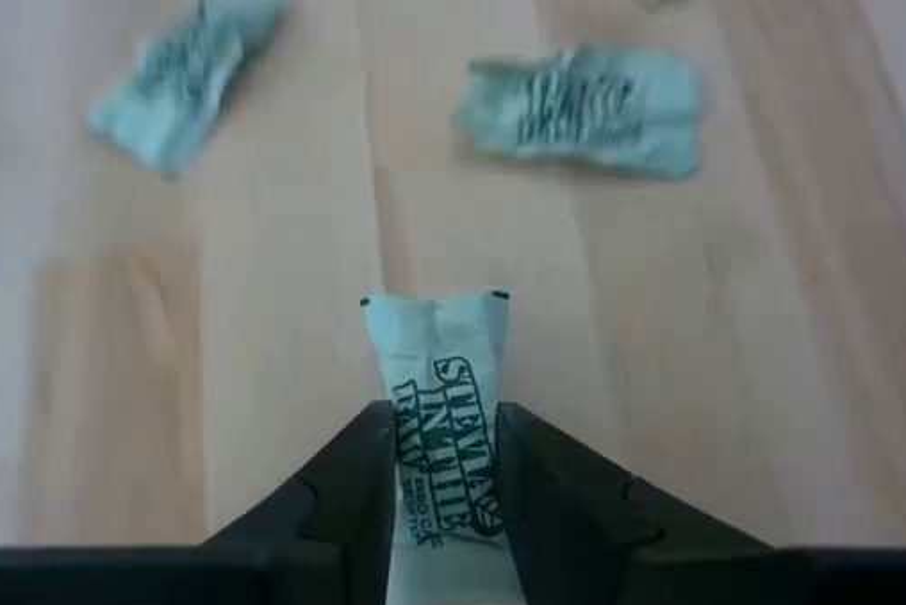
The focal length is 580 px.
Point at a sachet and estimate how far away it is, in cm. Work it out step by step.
Location: (446, 438)
Opposite edges: (434, 301), (458, 603)
Size in pixels = sqrt((458 - 434)^2 + (603 - 301)^2) = 303 px
Actual size ≈ 5.6 cm
Distance from the camera = focal length * actual size / size in pixels = 580 * 5.6 / 303 = 10.7 cm
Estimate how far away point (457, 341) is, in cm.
11.1
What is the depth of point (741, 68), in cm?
13.8
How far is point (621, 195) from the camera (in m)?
0.133
